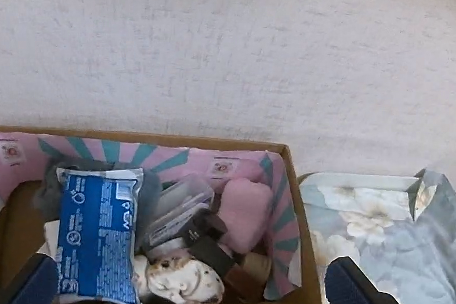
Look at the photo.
Operator: In this photo, which way should my eyes move to go from the blue packet located at (98, 206) to the pink plush, right or left?
Robot: right
Operator: Tap the blue packet located at (98, 206) on its right side, camera view. Does the blue packet located at (98, 206) end up closer or farther, relative to the pink plush?
Robot: farther
